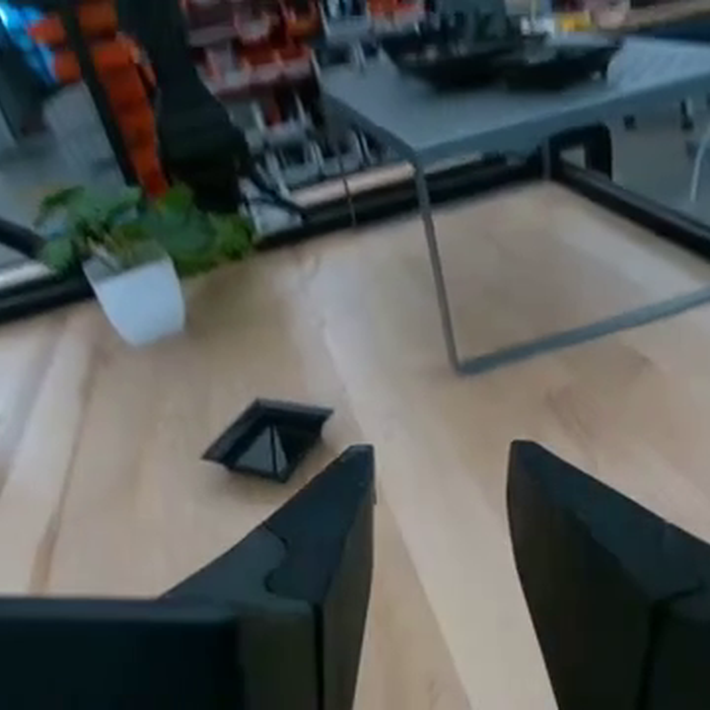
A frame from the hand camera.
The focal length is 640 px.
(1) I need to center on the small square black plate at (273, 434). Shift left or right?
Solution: left
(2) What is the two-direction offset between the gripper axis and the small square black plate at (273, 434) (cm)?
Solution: left 7.2 cm; down 12.6 cm
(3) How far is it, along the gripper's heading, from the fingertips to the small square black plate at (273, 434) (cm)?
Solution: about 25.5 cm
